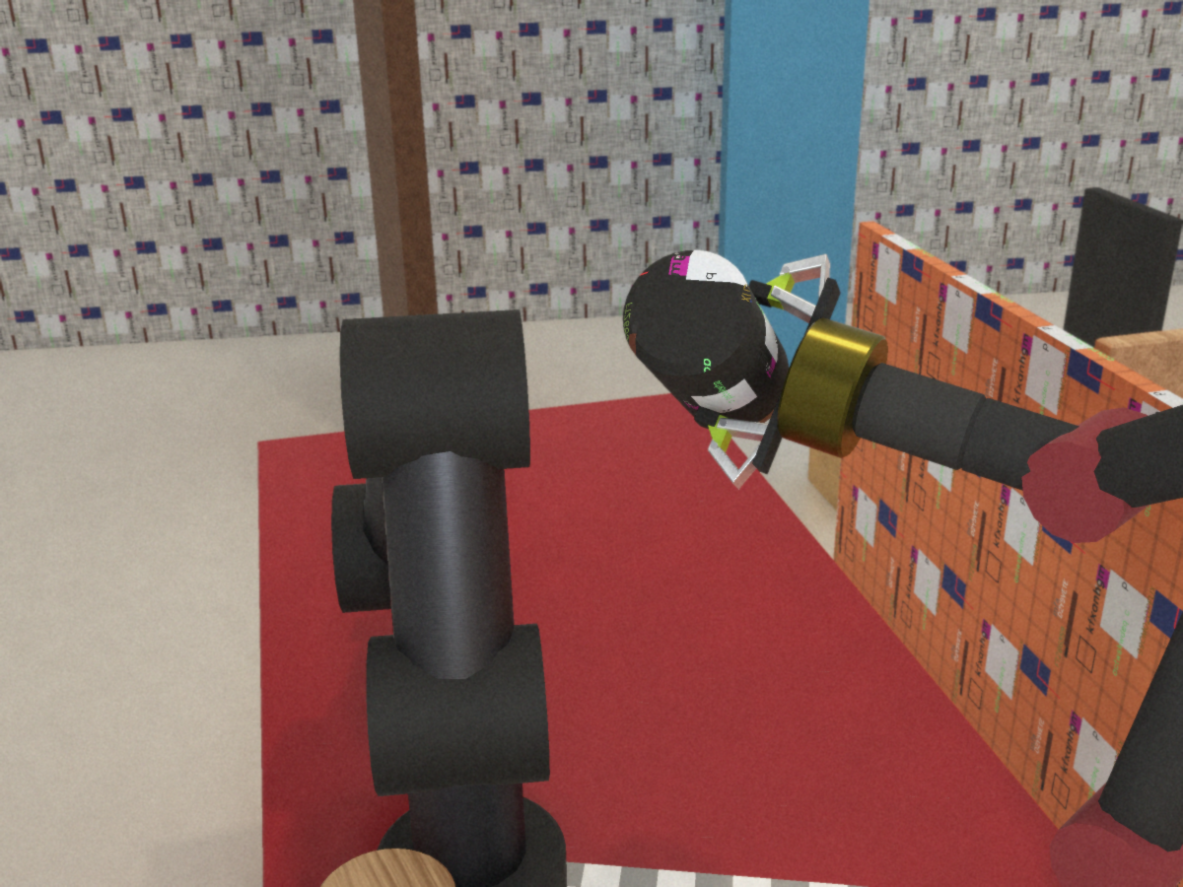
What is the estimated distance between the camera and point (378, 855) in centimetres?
70.3

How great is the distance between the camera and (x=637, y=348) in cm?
71.4

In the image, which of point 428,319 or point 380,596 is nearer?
point 428,319

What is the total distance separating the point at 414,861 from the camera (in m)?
0.698

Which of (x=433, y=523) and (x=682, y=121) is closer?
(x=433, y=523)

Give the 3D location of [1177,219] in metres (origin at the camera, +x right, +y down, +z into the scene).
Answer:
(1.379, -0.528, 2.903)

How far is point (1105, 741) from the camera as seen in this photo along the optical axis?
1214mm

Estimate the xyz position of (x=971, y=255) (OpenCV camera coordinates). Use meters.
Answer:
(1.162, -0.574, 3.773)

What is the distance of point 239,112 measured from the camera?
3351mm

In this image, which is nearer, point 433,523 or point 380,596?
point 433,523

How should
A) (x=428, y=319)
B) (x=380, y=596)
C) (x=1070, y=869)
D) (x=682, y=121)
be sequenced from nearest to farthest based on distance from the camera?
(x=1070, y=869)
(x=428, y=319)
(x=380, y=596)
(x=682, y=121)

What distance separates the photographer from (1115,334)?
123.42 inches

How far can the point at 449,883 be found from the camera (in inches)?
26.89

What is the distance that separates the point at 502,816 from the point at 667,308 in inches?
13.44

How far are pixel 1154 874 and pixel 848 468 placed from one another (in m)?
1.125

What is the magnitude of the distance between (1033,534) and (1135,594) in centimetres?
16.4

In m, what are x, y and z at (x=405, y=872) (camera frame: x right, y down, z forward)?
(-0.104, 0.240, 0.691)

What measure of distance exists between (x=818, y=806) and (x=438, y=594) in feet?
1.196

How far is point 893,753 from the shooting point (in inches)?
38.23

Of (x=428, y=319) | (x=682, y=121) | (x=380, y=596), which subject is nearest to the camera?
(x=428, y=319)

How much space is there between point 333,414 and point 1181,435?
268.6cm

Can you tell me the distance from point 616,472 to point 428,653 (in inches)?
27.36

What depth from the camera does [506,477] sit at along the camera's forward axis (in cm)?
141.5
